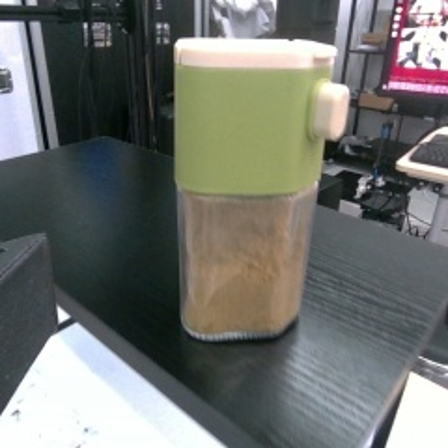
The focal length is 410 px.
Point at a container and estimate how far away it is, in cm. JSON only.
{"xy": [260, 103], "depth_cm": 13.8}
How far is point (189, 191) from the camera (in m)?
0.155
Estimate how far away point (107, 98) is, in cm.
210.0
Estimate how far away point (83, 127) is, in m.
2.111
